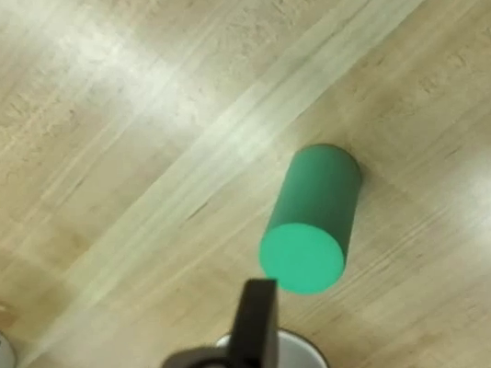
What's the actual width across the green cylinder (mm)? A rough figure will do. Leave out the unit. 35
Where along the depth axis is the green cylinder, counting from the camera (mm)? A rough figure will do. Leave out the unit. 274
